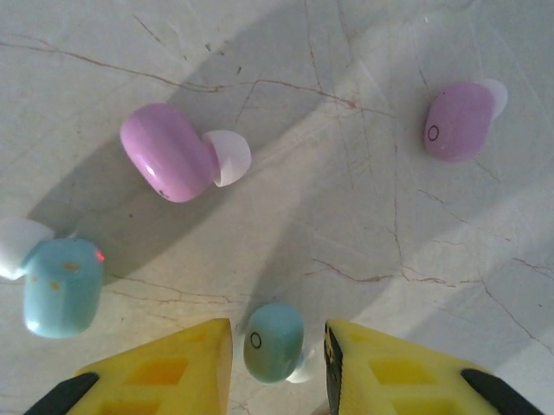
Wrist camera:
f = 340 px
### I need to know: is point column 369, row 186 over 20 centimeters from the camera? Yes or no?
No

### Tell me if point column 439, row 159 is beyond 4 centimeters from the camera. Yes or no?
Yes

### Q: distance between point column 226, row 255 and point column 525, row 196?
Close to 10.7 centimeters.

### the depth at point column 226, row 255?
About 9.0 centimeters from the camera.

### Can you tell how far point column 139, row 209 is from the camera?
Somewhere near 8.1 centimeters.

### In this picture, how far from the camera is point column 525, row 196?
It's about 11.9 centimeters away.

